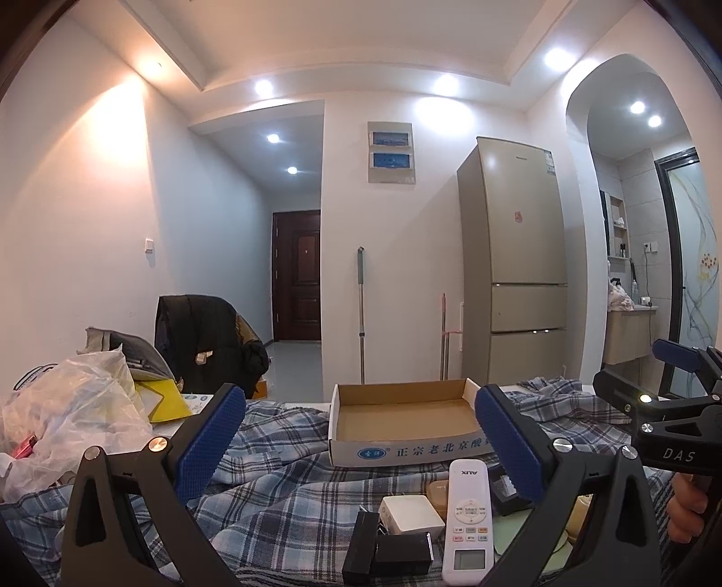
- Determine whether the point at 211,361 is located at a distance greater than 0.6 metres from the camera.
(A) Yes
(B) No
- (A) Yes
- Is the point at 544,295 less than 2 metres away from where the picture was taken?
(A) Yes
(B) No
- (A) Yes
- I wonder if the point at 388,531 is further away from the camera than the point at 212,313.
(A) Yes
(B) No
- (B) No
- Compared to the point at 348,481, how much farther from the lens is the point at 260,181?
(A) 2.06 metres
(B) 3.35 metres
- (B) 3.35 metres
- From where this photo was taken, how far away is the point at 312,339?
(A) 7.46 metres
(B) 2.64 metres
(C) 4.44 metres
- (C) 4.44 metres
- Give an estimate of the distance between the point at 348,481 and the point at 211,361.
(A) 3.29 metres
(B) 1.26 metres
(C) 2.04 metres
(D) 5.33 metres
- (B) 1.26 metres
